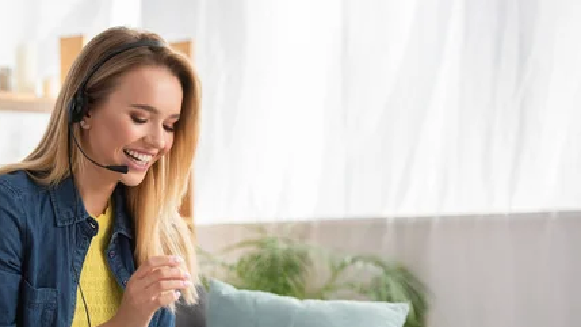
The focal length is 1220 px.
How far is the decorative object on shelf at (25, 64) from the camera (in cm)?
452.7
